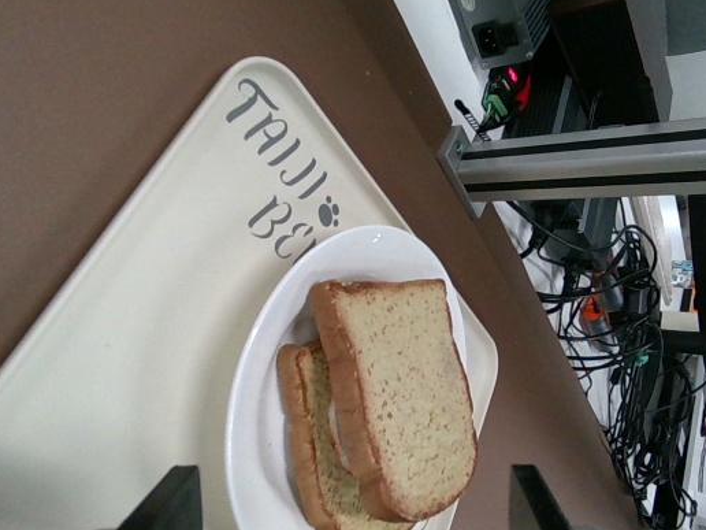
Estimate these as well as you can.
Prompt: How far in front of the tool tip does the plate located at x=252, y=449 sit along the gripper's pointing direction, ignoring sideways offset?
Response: Approximately 0.126m.

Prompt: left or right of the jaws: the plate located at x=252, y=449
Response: Left, as far as I can tell.

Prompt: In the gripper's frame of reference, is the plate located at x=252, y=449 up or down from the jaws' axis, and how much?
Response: You'd move 0.046m down.

